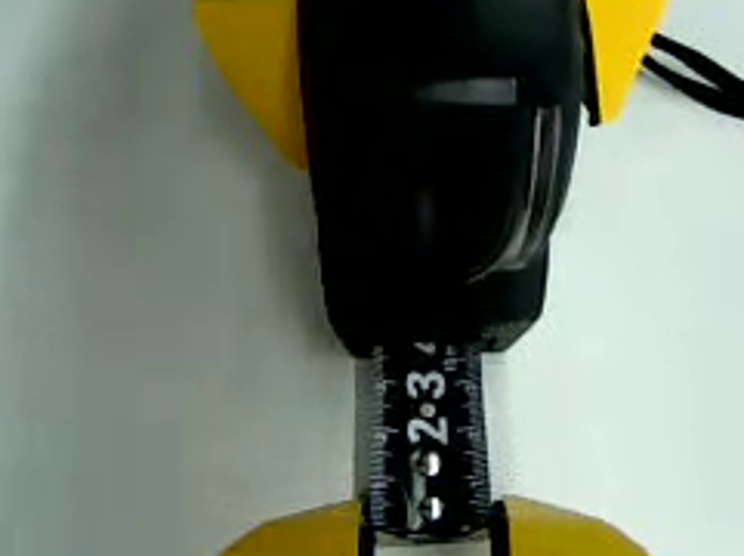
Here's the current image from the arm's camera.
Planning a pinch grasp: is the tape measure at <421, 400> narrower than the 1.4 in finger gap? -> Yes.
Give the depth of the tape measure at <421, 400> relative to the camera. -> Somewhere near 0.121 m.
